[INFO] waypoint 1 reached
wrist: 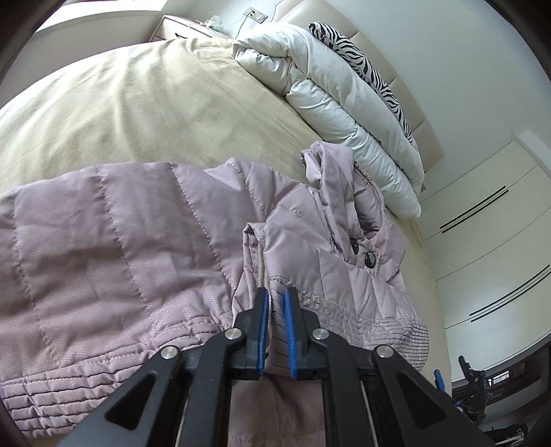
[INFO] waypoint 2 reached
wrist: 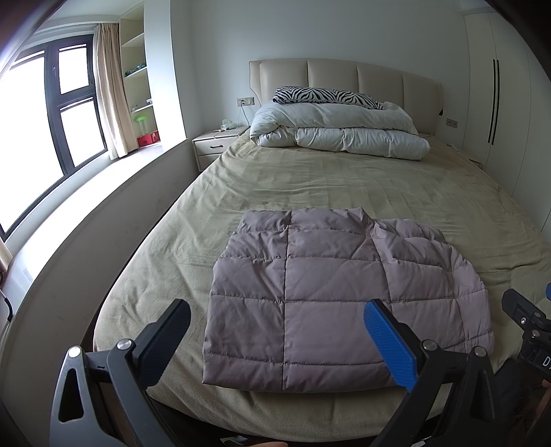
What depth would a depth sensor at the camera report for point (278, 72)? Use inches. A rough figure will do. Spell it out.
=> fifty-four inches
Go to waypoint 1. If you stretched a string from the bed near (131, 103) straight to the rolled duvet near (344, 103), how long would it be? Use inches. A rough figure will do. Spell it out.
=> twenty-four inches
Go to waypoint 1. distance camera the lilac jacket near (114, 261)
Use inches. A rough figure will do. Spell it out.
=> four inches
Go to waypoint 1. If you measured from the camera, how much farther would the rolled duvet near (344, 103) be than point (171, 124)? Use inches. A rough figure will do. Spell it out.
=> fourteen inches
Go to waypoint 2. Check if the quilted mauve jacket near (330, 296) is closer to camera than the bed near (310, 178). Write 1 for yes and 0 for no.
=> 1
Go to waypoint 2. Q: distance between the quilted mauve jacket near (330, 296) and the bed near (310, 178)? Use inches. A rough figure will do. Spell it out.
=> twenty-one inches
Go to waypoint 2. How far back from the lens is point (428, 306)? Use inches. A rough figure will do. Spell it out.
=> nine inches
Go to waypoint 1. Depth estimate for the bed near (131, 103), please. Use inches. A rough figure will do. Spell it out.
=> six inches
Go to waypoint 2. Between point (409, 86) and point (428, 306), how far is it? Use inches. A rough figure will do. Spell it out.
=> seventy-eight inches
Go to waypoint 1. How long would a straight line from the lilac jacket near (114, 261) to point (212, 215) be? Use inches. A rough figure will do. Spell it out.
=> three inches
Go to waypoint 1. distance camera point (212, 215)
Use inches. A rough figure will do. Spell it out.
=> six inches
